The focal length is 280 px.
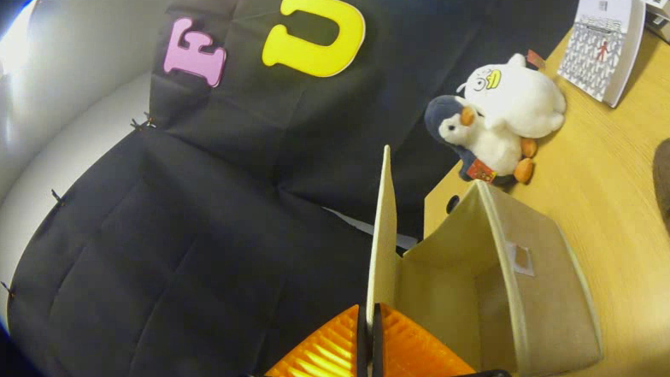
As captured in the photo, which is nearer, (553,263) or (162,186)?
(553,263)

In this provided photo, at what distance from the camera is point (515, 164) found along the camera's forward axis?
42.6 cm

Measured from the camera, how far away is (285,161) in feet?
3.372

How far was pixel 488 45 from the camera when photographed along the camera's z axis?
23.17 inches

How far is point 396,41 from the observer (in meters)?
0.671

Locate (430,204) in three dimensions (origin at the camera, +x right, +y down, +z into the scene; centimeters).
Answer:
(28.7, 5.6, 81.2)

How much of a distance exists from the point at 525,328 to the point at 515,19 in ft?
2.661

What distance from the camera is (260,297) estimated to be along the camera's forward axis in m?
0.757

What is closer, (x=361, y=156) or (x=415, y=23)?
(x=415, y=23)

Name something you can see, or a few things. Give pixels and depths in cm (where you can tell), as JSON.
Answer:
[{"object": "beige box", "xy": [541, 288], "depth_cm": 19.0}, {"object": "wooden table", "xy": [625, 160]}]

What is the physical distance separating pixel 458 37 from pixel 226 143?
90.9cm

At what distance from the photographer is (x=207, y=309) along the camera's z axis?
67.9 cm

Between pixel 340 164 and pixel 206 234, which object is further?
pixel 340 164

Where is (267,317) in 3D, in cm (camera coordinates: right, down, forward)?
(-20.9, 42.5, 72.1)

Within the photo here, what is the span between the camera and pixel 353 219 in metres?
1.127

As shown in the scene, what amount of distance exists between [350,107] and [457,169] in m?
0.390

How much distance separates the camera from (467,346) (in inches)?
12.53

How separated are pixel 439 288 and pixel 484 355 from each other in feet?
0.492
